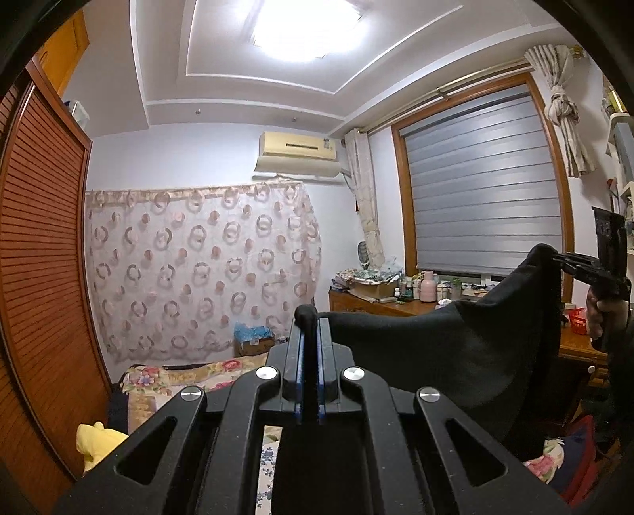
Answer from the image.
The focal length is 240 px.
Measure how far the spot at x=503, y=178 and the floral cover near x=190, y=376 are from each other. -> 7.7 ft
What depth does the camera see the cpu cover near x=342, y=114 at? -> not in view
